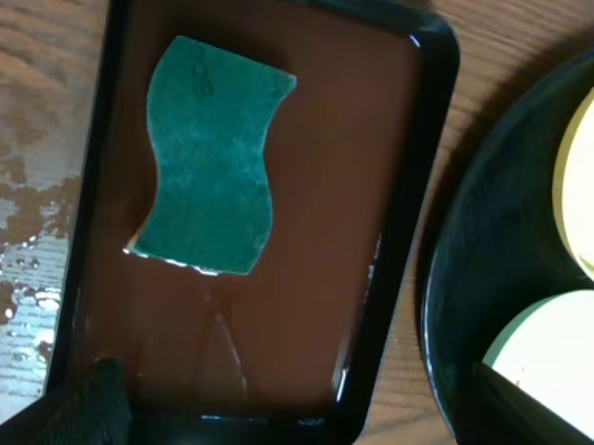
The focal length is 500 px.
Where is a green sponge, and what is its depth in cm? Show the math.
Pixel: (217, 95)
Edge pixels: (192, 266), (228, 53)
Apparent size = √((228 - 192)² + (266 - 53)²) = 216 px
True size ≈ 11.4 cm
Depth = focal length × true size / apparent size = 500 × 11.4 / 216 = 26.4 cm
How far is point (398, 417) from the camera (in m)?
0.372
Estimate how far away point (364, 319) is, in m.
0.332
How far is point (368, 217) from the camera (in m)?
0.328
